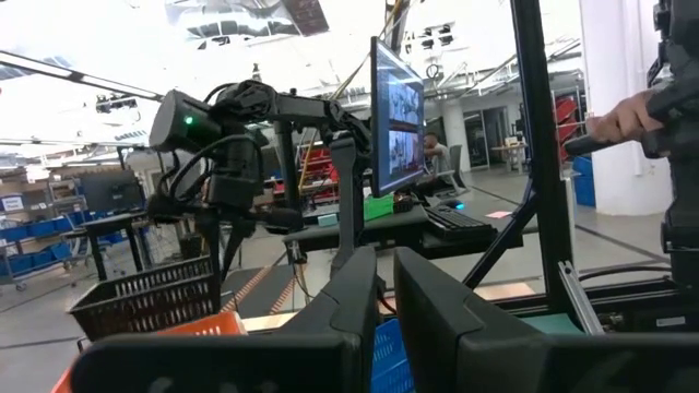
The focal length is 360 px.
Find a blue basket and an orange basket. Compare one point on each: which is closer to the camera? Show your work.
Blue basket: pixel (583, 181), depth ≈ 465.6 cm
Orange basket: pixel (216, 325), depth ≈ 39.0 cm
Comparison: 39.0 < 465.6
Closer: orange basket
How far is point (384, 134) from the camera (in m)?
0.989
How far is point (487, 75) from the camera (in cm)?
505.5
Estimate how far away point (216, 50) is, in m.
4.428
